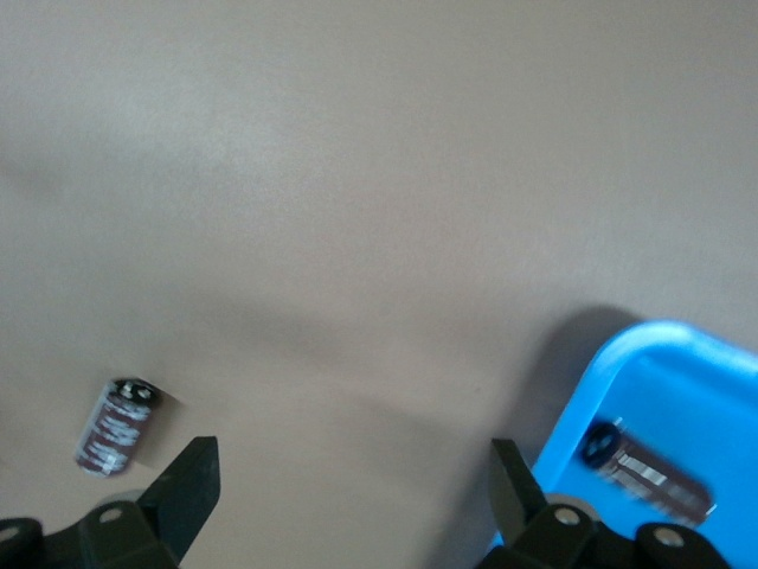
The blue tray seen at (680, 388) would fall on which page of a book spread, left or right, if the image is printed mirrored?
Left
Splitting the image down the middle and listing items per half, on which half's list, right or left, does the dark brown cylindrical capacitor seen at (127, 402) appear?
Left
